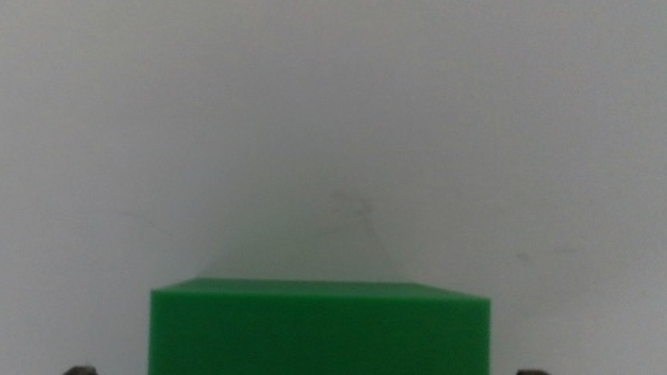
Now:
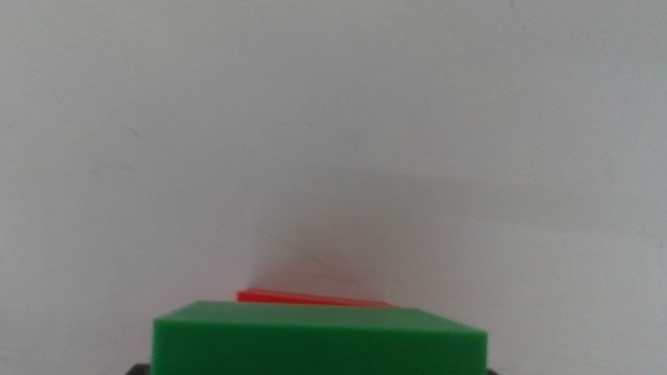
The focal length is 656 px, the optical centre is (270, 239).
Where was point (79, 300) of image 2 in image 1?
out of view
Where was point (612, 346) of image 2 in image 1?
out of view
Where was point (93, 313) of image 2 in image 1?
out of view
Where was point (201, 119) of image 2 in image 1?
out of view
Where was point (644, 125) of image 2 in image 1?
out of view
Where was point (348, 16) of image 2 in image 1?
out of view
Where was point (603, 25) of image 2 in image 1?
out of view
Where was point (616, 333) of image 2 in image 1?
out of view
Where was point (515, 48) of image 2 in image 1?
out of view
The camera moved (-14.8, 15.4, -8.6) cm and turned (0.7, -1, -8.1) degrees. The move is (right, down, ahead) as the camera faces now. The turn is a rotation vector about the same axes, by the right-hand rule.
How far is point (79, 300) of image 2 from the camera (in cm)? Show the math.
Match in image 1: out of view, so can't triangulate
Depth ≈ 23.1 cm
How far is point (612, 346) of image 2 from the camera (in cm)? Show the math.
Match in image 1: out of view, so can't triangulate
Depth ≈ 23.0 cm
